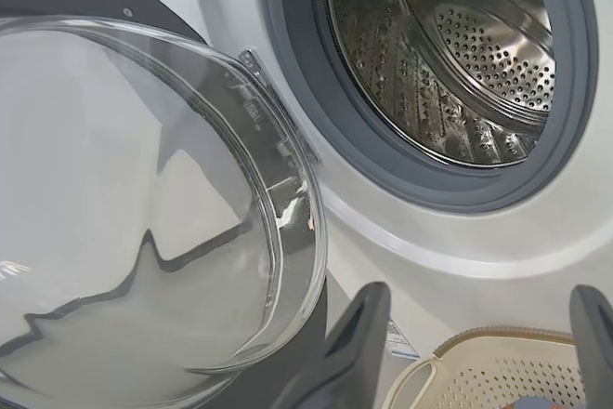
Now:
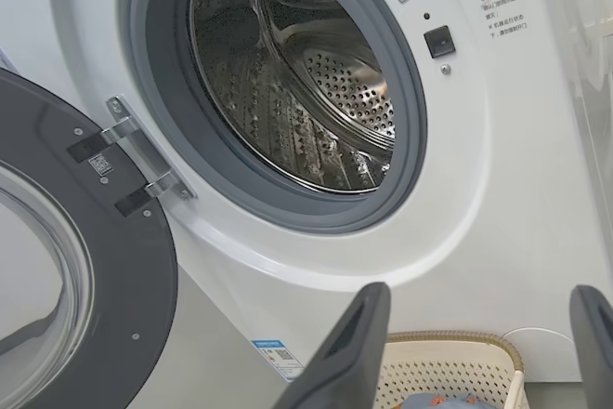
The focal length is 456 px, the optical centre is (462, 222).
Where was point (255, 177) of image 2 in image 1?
[381, 143]
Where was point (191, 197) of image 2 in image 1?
[316, 161]
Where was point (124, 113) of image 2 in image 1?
[256, 68]
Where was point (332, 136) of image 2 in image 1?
[457, 101]
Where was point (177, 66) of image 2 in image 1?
[310, 18]
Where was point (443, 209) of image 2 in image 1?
[596, 196]
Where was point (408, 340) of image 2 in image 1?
[522, 337]
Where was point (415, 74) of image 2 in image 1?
[592, 26]
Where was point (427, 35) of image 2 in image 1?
out of view
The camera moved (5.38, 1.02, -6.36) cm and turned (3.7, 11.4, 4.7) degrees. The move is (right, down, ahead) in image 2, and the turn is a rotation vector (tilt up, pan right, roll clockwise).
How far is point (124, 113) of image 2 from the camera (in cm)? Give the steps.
Same point in image 1: (256, 68)
Lens distortion: small
Corrected for the turn = (256, 68) rotated by (-3.7, -11.4, -4.7) degrees = (127, 106)
Shift in y = 106 - 113 = -7 px, too small to triangulate
Estimated depth ≈ 48.8 cm
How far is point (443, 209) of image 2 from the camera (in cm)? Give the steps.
Same point in image 1: (596, 196)
Lens distortion: small
Corrected for the turn = (596, 196) rotated by (-3.7, -11.4, -4.7) degrees = (500, 219)
Shift in x = 500 - 443 = 57 px
Pixels from centre = 500 - 462 = 38 px
Depth = (focal length · move right - pixels from centre · move ahead) / shift = (456 · 5.38 - 38 · (-6.36)) / 57 = (2453.28 - (-241.68)) / 57 = 2694.96 / 57 = 47.3 cm
